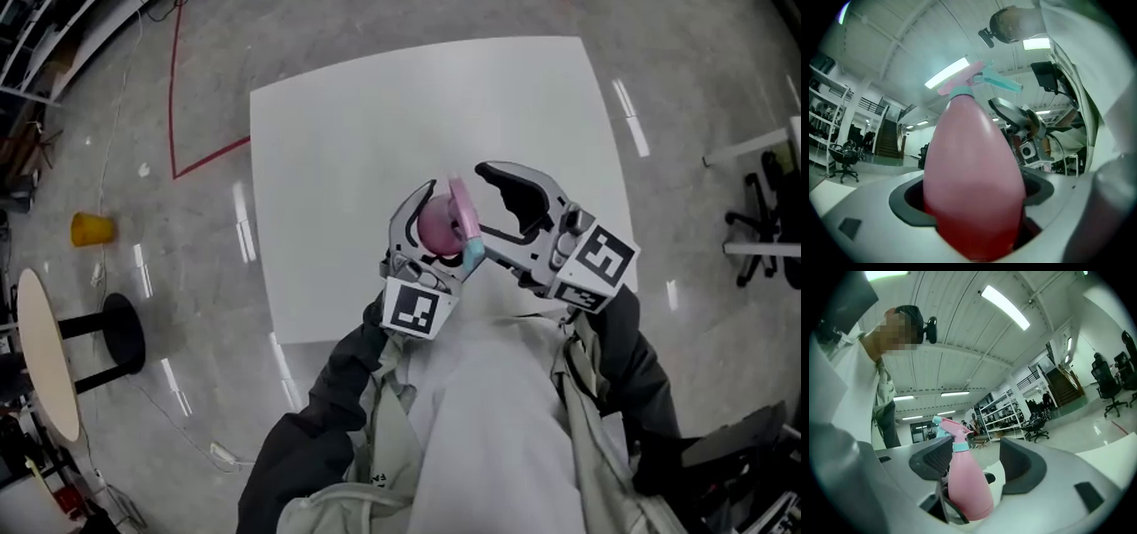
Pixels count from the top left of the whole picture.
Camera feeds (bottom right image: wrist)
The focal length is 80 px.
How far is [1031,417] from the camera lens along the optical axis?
2197 millimetres

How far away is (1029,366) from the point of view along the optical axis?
3.698 m

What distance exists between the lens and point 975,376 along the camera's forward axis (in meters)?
2.960

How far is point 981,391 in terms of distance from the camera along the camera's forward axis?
4.050m

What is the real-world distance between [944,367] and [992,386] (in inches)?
100.51

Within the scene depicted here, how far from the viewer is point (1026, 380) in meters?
3.830

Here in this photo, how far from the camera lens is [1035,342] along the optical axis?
1963 millimetres

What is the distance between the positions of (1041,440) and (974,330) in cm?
347.1

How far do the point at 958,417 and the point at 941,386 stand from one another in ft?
10.001

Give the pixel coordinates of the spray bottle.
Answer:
(968, 481)

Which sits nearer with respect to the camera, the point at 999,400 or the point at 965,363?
the point at 965,363

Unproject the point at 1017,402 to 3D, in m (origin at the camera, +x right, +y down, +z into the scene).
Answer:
(1.716, 0.110, 2.899)

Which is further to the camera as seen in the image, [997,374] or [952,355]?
[997,374]

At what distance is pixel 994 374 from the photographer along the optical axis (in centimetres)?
328.4

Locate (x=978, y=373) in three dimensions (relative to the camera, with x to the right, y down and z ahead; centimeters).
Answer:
(13.3, -101.8, 282.1)

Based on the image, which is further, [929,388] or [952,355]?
[929,388]

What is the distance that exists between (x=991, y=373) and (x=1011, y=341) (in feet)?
4.710

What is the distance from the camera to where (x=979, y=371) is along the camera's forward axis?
9.046 feet
